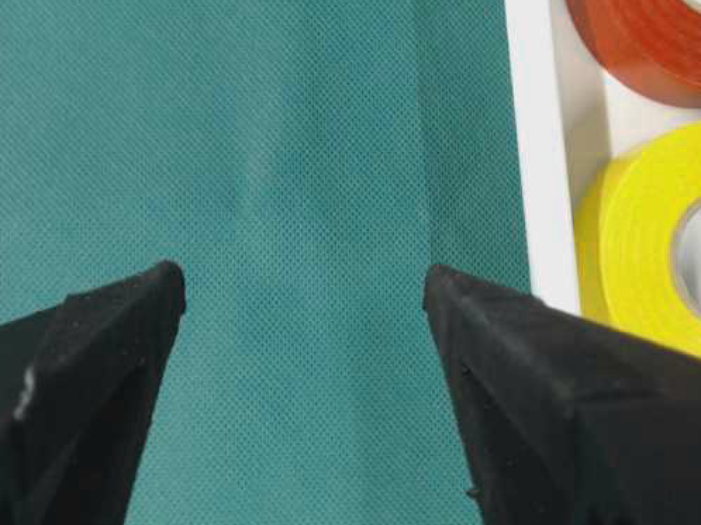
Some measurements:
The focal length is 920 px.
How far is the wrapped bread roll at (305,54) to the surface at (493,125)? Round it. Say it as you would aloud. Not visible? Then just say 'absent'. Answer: absent
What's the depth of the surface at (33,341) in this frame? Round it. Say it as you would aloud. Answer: eleven centimetres
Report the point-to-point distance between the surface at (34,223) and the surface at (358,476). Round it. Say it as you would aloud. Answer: ten centimetres
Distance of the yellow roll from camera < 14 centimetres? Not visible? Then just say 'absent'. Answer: no
